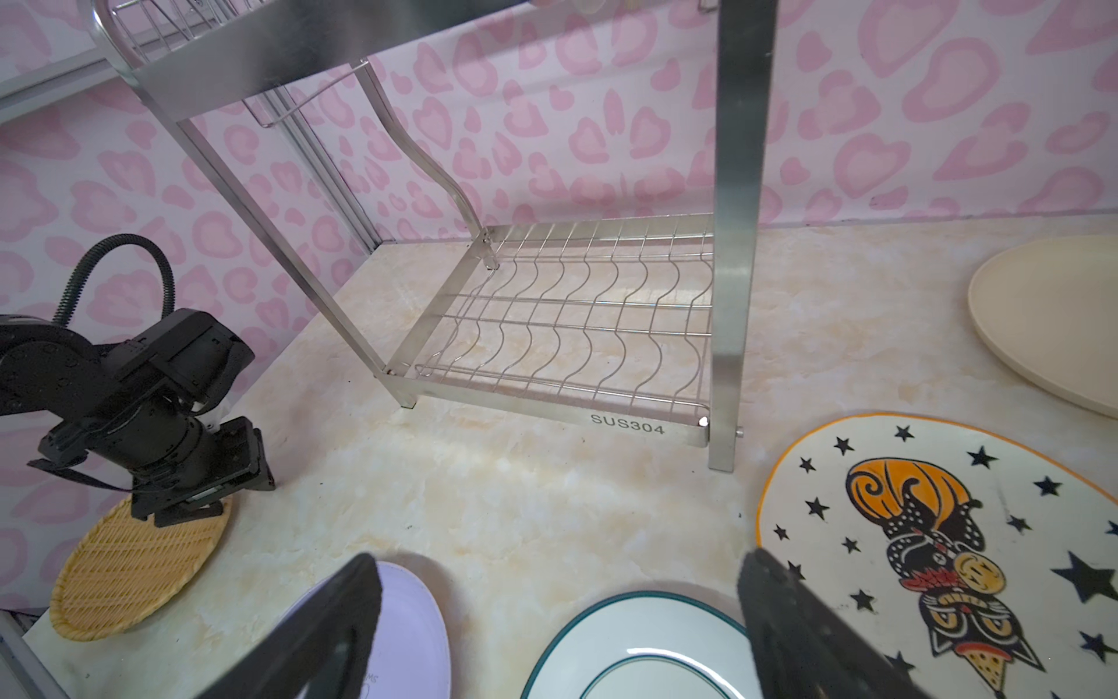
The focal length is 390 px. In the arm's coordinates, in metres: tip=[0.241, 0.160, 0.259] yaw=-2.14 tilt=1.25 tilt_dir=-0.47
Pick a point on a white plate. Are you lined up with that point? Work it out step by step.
White plate: at (650, 644)
Going straight down, the gripper lands at: (659, 692)
Gap right in the picture ≈ -0.001 m
Gap up in the picture ≈ 0.024 m
Picture right, in the arm's axes = (cos(yaw), sin(yaw)) = (cos(-2.14), sin(-2.14)) = (-0.539, -0.842)
Picture up, in the arm's axes = (-sin(yaw), cos(yaw)) = (0.842, -0.539)
Move = gap right * picture right + gap up * picture up = -0.001 * (-0.539, -0.842) + 0.024 * (0.842, -0.539) = (0.021, -0.012) m
New position = tip + move = (0.241, 0.160) + (0.021, -0.012) = (0.262, 0.148) m
Distance to move = sqrt(0.021^2 + (-0.012)^2) = 0.024 m
Lined up (within 0.02 m)? 0.024 >= 0.02, so no
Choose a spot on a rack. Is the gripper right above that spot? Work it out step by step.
Rack: at (584, 324)
Going straight down, the gripper lands at: (659, 692)
Gap right in the picture ≈ -0.029 m
Gap up in the picture ≈ 0.351 m
Picture right, in the arm's axes = (cos(yaw), sin(yaw)) = (cos(-2.14), sin(-2.14)) = (-0.539, -0.842)
Picture up, in the arm's axes = (-sin(yaw), cos(yaw)) = (0.842, -0.539)
Move = gap right * picture right + gap up * picture up = -0.029 * (-0.539, -0.842) + 0.351 * (0.842, -0.539) = (0.311, -0.165) m
New position = tip + move = (0.241, 0.160) + (0.311, -0.165) = (0.552, -0.005) m
Distance to move = sqrt(0.311^2 + (-0.165)^2) = 0.352 m
Lined up (within 0.02 m)? 0.352 >= 0.02, so no
